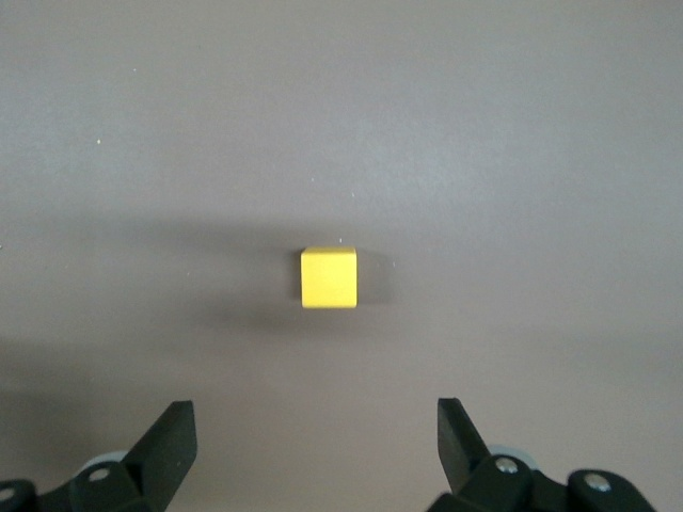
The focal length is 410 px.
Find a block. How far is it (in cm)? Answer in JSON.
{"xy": [328, 267], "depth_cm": 37.2}
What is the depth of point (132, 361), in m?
0.436
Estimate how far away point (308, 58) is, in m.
0.389
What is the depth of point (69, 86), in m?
0.395
